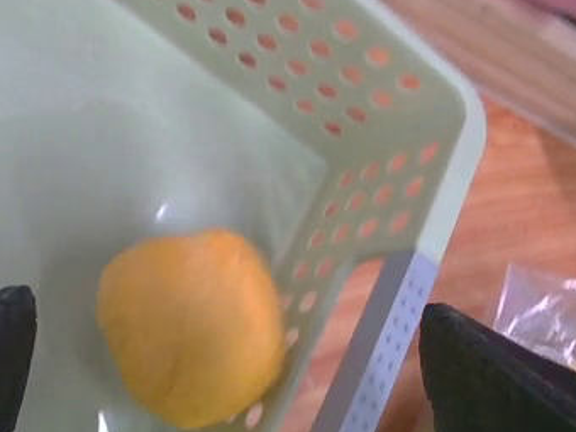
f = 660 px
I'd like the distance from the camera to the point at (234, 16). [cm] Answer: 24.3
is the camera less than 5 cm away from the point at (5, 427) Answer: no
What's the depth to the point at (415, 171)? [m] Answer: 0.233
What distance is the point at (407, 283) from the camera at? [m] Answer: 0.203
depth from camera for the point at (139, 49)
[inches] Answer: 10.3
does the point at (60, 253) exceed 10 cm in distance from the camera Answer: yes
